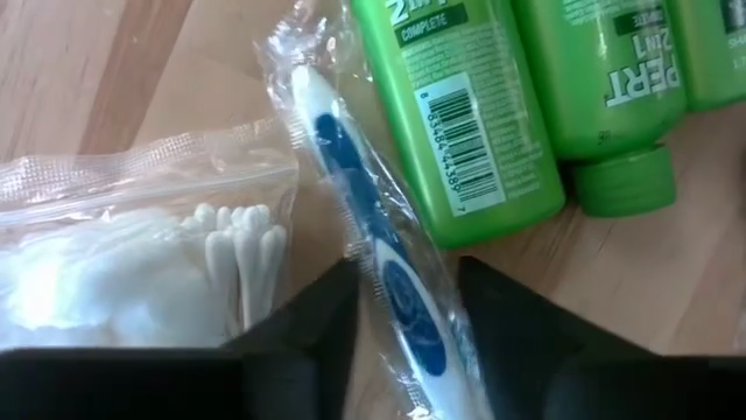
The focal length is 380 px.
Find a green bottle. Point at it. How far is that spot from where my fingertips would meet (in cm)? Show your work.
Where the fingertips would meet: at (410, 279), depth ≈ 11.0 cm
Green bottle: at (449, 69), depth ≈ 8.9 cm
Ahead = object depth − fingertip depth = 8.9 − 11.0 = -2.1 cm
Right of the fingertips ≈ 0.7 cm
Down from the fingertips ≈ -5.3 cm
Total distance = √(ahead² + right² + down²) = √((-2.1)² + 0.7² + (-5.3)²) = 5.7 cm
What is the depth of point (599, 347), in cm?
5.8
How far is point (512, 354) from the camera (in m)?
0.072
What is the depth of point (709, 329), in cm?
12.9
